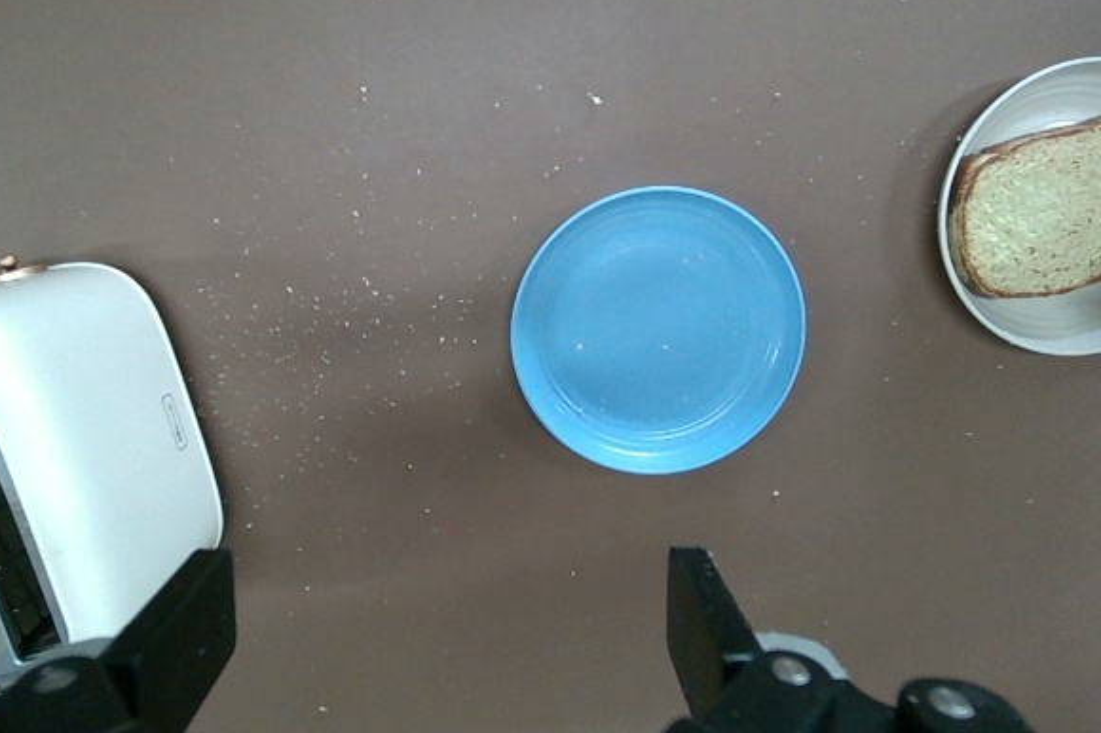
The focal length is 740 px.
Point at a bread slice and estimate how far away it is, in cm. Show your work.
Position in the image: (1027, 192)
Opposite edges: (1025, 137), (1025, 297)
Size in pixels = 297 − 137 = 160 px
Actual size ≈ 10.7 cm
Distance from the camera = focal length × actual size / size in pixels = 740 × 10.7 / 160 = 49.5 cm
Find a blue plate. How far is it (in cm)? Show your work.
Position in the image: (659, 306)
Opposite edges: (554, 434), (762, 226)
Size in pixels = √((762 − 554)² + (434 − 226)²) = 294 px
Actual size ≈ 19.7 cm
Distance from the camera = focal length × actual size / size in pixels = 740 × 19.7 / 294 = 49.6 cm
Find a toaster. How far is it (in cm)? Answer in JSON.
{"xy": [44, 433], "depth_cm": 36.1}
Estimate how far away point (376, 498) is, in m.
0.53
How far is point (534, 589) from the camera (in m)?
0.55
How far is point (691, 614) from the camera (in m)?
0.13
